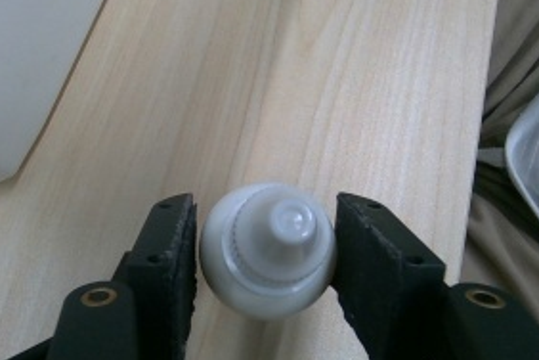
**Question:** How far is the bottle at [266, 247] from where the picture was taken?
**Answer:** It's about 8.1 cm away.

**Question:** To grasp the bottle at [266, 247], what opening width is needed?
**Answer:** Somewhere near 3.0 cm.

